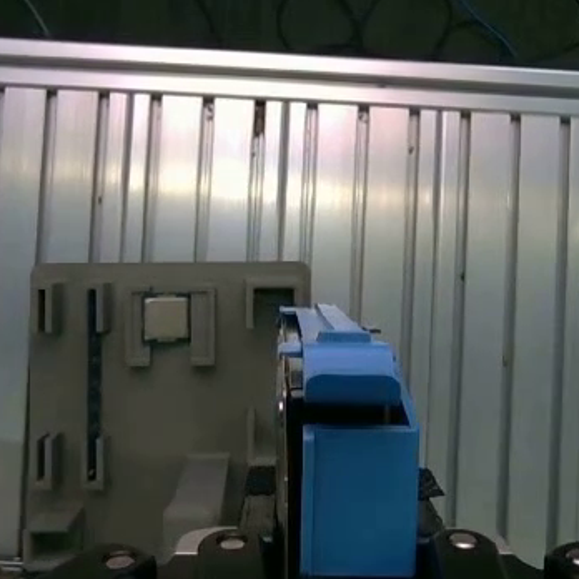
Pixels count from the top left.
Edge to edge, how wide is the chip at pixel 165,318 in cm? Just the number. -> 3.2
Work out how far the grey fixture plate at pixel 172,403 is from the disk at pixel 348,453. Answer in cm. Just the number. -> 39.5
please estimate depth for the grey fixture plate at pixel 172,403
Answer in cm. Just the number. -> 48.9
